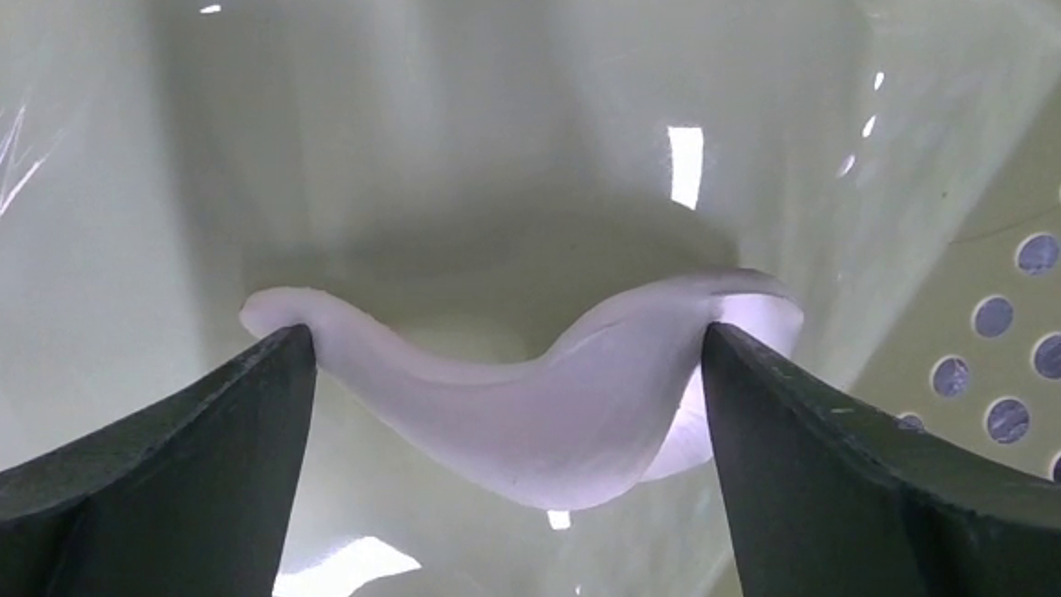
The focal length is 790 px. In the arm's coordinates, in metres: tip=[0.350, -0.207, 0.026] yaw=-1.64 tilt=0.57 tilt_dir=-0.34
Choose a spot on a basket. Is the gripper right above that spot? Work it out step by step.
Basket: pixel (470, 62)
Spot straight below the gripper: (508, 341)
Offset right in the image: about -0.005 m
Offset up in the image: about 0.051 m
Image right, in the arm's axes = (cos(yaw), sin(yaw)) = (cos(-1.64), sin(-1.64)) = (-0.069, -0.998)
Image up, in the arm's axes = (-sin(yaw), cos(yaw)) = (0.998, -0.069)
Move = offset right * image right + offset up * image up = -0.005 * (-0.069, -0.998) + 0.051 * (0.998, -0.069) = (0.051, 0.001) m
Target = tip + move = (0.350, -0.207) + (0.051, 0.001) = (0.401, -0.206) m
Distance to move = sqrt(0.051^2 + 0.001^2) = 0.051 m
Lined up (within 0.02 m)? 0.051 >= 0.02, so no
